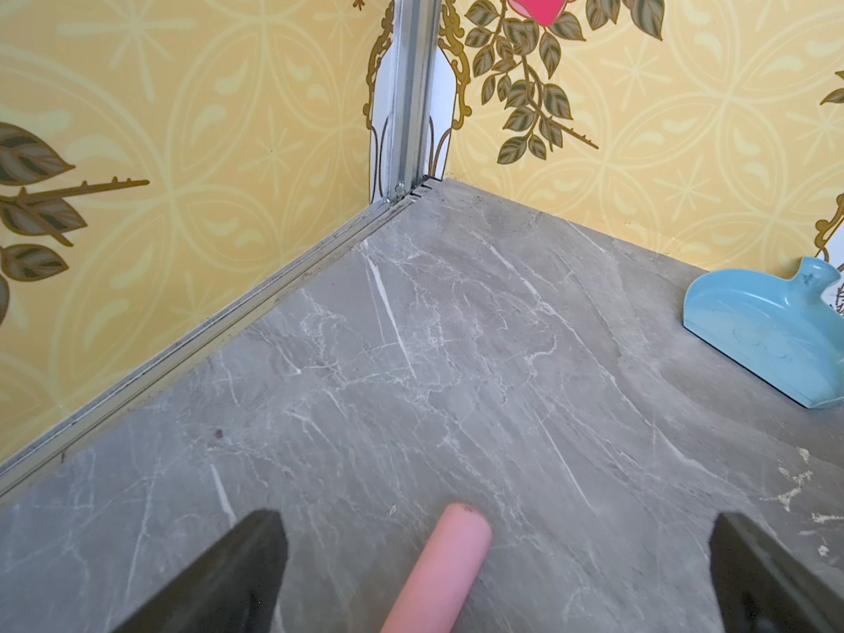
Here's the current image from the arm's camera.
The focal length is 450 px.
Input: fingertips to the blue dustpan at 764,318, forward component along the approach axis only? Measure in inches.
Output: 11.6 in
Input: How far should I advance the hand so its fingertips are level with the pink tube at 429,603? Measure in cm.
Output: 3.8 cm
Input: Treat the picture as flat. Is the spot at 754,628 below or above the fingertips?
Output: below
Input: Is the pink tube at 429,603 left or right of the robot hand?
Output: left
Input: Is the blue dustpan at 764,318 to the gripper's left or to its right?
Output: right
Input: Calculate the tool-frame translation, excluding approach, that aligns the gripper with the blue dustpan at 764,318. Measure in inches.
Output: right: 10.0 in / down: 5.0 in
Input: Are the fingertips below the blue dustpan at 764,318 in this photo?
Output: yes
